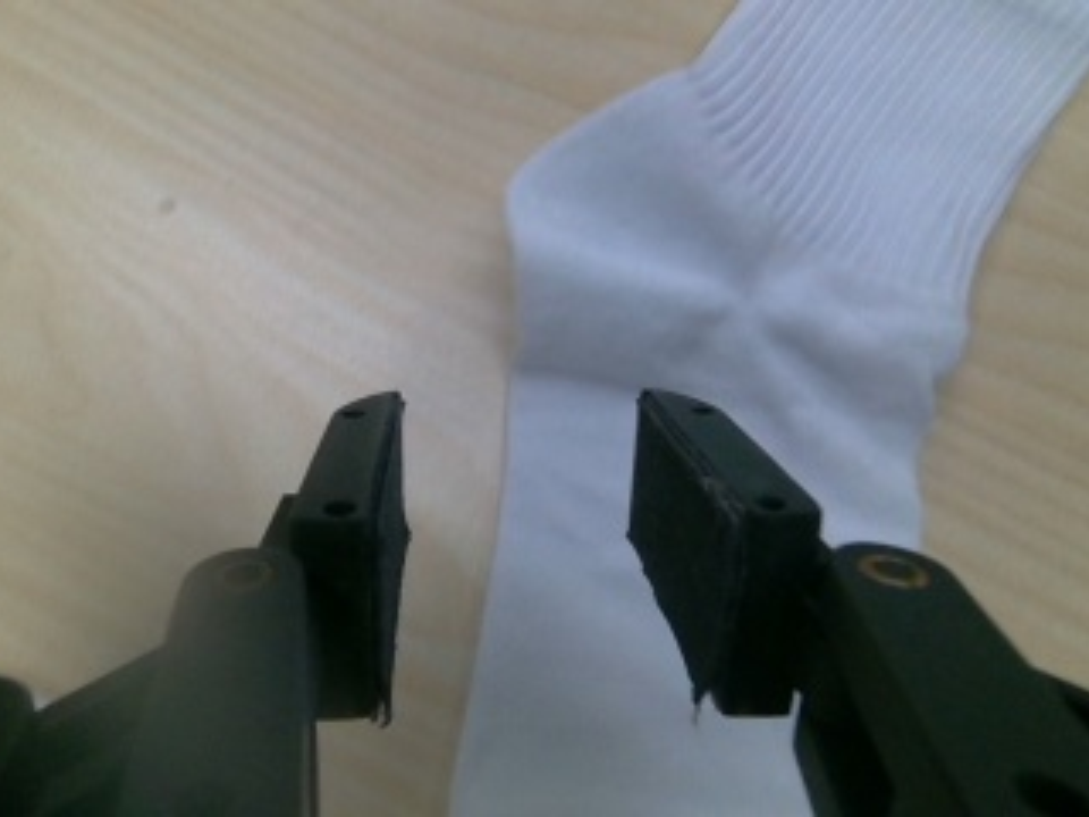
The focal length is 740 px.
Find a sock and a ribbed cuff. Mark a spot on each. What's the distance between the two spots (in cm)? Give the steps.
Sock: pixel (753, 219), depth ≈ 15.9 cm
Ribbed cuff: pixel (883, 103), depth ≈ 16.4 cm
Difference in the image plane ≈ 4.2 cm
Depth difference = 16.4 - 15.9 = 0.5 cm
Distance = sqrt(difference in the image plane^2 + depth difference^2) = sqrt(4.2^2 + 0.5^2) = 4.2 cm
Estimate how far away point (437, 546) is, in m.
0.146
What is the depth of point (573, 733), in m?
0.139
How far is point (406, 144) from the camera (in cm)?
16.3
